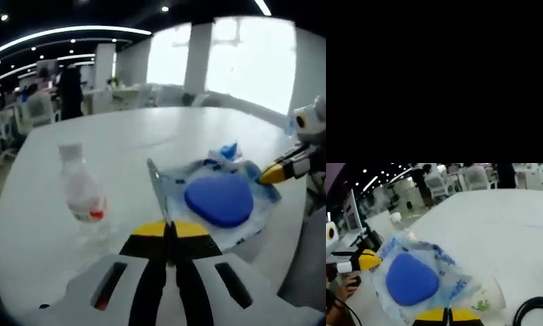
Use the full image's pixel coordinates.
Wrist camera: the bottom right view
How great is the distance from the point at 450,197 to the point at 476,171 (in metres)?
1.579

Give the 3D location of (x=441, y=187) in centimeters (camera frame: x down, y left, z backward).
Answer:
(-138.0, -14.8, -264.7)

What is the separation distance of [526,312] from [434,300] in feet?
0.571

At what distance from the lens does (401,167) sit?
14.435 feet

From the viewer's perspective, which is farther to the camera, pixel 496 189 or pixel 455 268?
pixel 496 189

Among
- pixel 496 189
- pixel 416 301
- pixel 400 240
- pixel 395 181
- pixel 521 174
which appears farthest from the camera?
pixel 395 181

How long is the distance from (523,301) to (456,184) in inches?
141.29

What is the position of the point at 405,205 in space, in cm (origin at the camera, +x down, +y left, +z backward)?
(-166.5, 123.2, -479.7)

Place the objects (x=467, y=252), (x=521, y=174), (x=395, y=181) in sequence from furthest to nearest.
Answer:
(x=395, y=181) → (x=521, y=174) → (x=467, y=252)

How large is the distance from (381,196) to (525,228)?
539.8cm

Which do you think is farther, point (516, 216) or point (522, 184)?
point (522, 184)

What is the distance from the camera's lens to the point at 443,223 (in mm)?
582

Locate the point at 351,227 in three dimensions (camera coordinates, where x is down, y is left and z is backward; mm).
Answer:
(-123, 556, -663)

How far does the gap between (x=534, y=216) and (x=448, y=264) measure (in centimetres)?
47.4

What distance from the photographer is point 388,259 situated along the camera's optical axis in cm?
22.3

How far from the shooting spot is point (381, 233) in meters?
1.927

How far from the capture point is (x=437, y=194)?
284.4 centimetres

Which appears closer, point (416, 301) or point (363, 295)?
point (416, 301)

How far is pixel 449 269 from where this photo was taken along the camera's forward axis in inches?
5.78

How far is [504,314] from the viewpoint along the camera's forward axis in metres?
0.165

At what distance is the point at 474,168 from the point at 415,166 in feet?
5.960

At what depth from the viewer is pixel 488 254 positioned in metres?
0.308

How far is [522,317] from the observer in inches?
5.44
